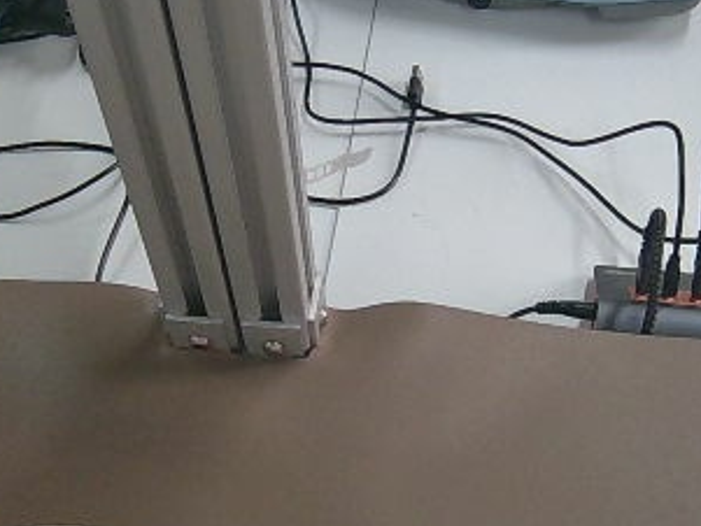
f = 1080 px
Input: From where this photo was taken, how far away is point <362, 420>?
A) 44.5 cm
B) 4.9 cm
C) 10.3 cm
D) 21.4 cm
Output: A)
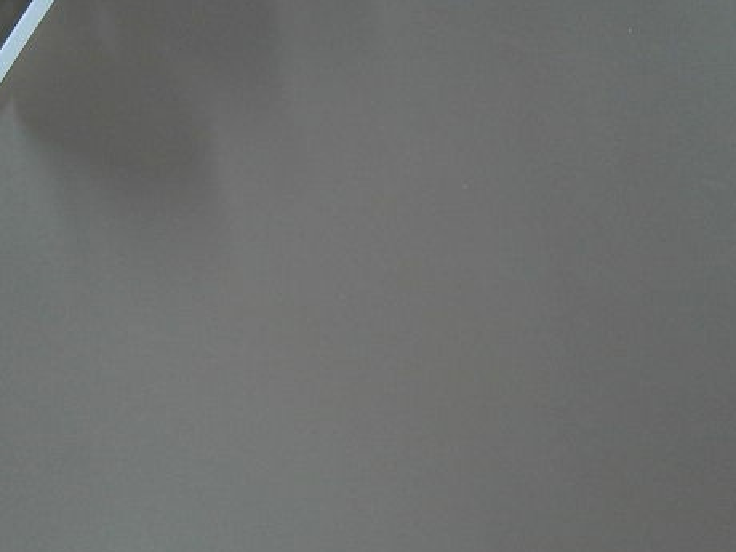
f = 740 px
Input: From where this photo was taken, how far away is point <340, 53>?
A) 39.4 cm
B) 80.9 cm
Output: A)
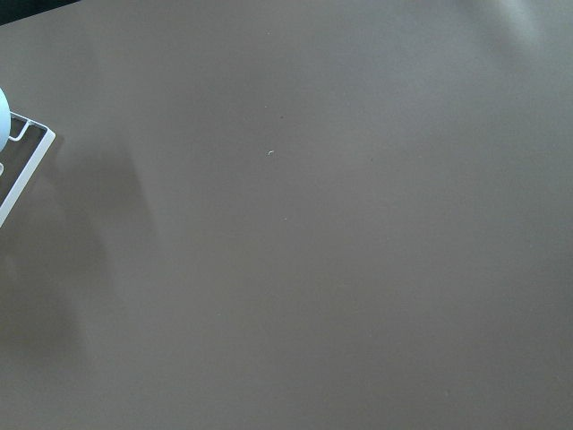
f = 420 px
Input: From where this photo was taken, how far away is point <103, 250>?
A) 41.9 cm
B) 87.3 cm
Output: A)
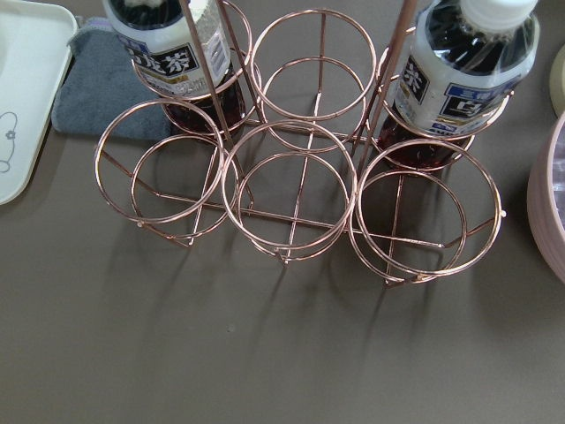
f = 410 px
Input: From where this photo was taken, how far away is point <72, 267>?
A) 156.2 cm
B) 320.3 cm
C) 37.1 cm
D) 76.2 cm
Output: C)
